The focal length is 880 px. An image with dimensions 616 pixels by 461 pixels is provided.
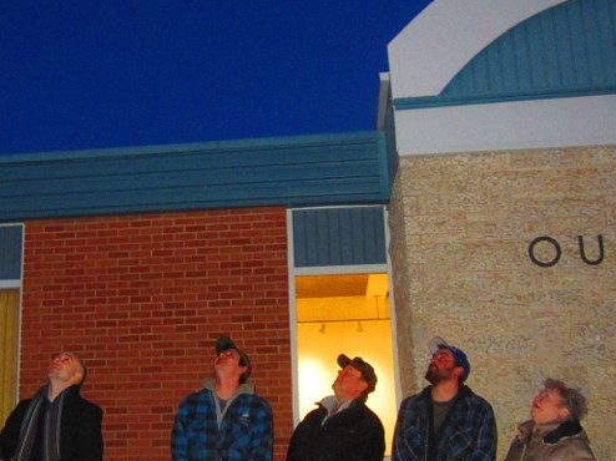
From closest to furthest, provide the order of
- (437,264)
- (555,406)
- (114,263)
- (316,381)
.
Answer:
(555,406) < (437,264) < (114,263) < (316,381)

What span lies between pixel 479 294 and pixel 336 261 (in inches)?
66.8

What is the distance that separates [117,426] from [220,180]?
7.66 feet

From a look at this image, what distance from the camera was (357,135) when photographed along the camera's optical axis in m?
8.03

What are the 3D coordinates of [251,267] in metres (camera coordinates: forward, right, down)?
(7.80, -0.50, 0.32)

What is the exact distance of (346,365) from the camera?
5630mm

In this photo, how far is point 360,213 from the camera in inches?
319

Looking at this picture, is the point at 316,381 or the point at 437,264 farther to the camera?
the point at 316,381

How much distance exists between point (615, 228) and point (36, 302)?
4.87 metres

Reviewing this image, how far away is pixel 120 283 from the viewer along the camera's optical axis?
7834mm

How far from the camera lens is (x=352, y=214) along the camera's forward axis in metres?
8.09

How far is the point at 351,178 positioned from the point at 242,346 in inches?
70.0

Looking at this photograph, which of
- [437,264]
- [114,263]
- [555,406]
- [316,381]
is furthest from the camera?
[316,381]

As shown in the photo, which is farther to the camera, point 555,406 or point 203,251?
point 203,251

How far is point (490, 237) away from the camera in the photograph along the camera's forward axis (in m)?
6.73

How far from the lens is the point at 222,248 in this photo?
7848 mm

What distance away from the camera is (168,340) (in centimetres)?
766

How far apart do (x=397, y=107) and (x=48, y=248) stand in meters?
3.43

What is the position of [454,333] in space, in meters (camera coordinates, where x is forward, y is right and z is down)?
(6.57, 1.05, 0.74)

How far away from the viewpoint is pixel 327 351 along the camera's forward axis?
35.7ft

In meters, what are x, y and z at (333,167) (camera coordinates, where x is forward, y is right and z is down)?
(7.96, 0.22, -0.56)

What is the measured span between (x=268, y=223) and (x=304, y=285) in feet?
2.51

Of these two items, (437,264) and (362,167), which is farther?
(362,167)
